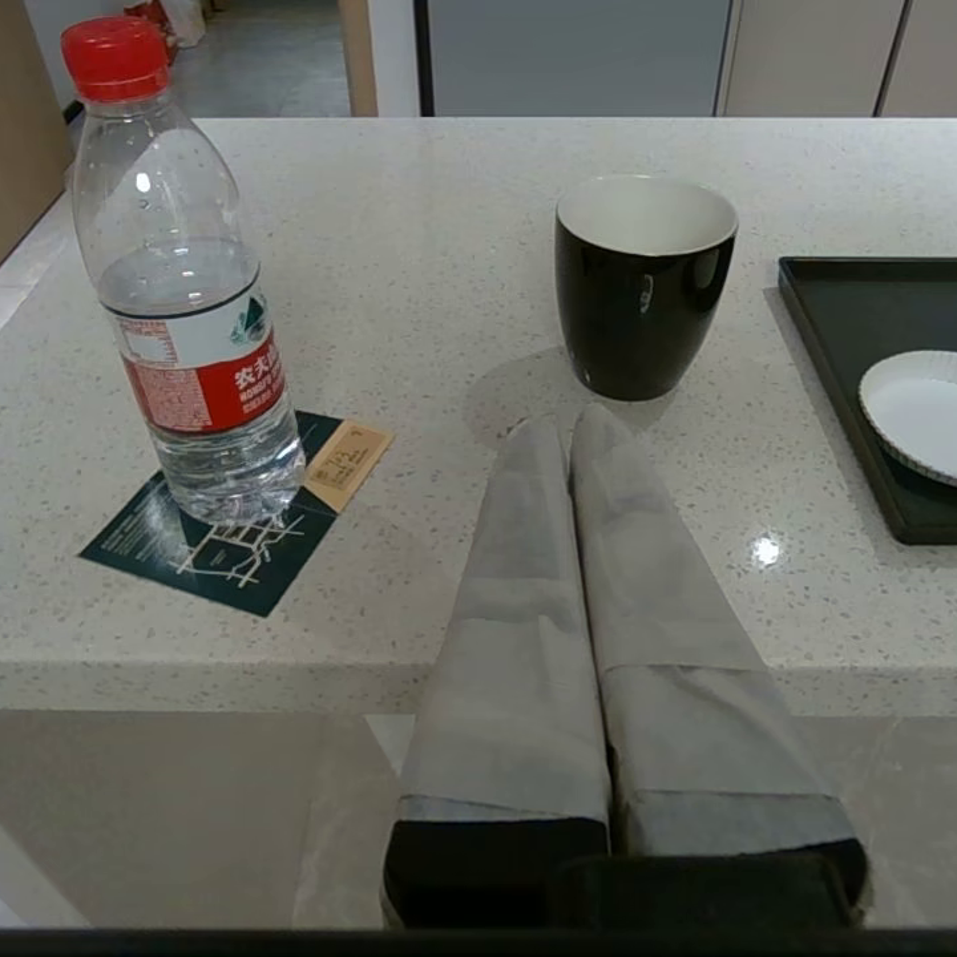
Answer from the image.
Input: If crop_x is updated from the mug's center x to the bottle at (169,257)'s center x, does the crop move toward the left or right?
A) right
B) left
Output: B
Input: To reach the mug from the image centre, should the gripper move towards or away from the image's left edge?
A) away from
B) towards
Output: A
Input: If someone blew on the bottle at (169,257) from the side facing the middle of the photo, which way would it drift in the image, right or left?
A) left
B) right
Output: A
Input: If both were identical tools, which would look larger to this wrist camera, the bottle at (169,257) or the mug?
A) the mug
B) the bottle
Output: B
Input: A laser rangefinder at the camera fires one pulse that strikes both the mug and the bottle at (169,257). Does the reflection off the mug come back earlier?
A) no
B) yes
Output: A
